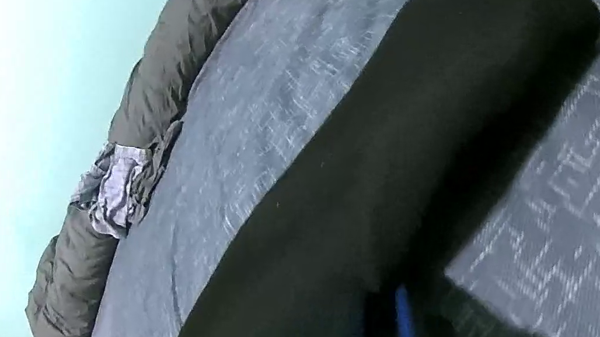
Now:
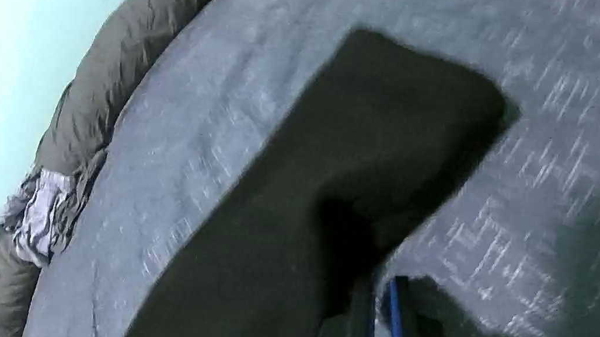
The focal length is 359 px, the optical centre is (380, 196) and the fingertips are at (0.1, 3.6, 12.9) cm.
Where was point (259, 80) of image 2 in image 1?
[337, 29]
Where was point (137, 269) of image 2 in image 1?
[219, 225]
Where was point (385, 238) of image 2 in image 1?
[489, 166]
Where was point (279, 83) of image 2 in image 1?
[360, 28]
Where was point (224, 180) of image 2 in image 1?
[309, 125]
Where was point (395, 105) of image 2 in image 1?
[486, 32]
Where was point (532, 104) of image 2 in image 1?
out of view
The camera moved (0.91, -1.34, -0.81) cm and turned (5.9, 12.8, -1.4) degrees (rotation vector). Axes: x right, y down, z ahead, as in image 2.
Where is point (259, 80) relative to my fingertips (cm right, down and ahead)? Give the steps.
Match in image 1: (337, 29)
Lens distortion: too large to triangulate
Depth by eye: about 28.1 cm
Right of the camera: about -10.2 cm
Down from the camera: about -9.8 cm
From the fingertips = (right, down, depth) - fingertips = (-10.2, -9.8, 28.1) - (0.1, 3.6, 12.9) = (-10.3, -13.4, 15.2) cm
Between the fingers? no
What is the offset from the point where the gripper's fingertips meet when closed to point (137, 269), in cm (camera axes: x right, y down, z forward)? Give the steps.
Match in image 1: (219, 225)
Lens distortion: too large to triangulate
Depth by eye: about 25.1 cm
Right of the camera: about -20.8 cm
Down from the camera: about 6.2 cm
From the fingertips = (right, down, depth) - fingertips = (-20.8, 6.2, 25.1) - (0.1, 3.6, 12.9) = (-20.9, 2.6, 12.2) cm
Between the fingers? no
